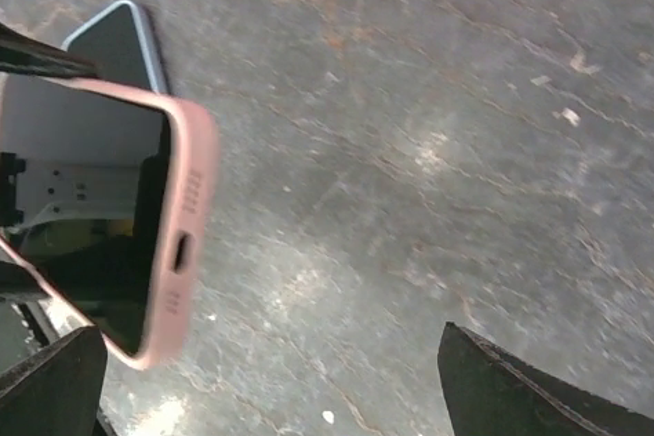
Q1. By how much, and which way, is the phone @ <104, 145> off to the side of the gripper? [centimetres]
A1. Left 4.9 centimetres.

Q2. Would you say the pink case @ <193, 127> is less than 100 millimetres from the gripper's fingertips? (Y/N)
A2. Y.

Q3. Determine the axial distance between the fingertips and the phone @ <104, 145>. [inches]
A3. About 2.3 inches.

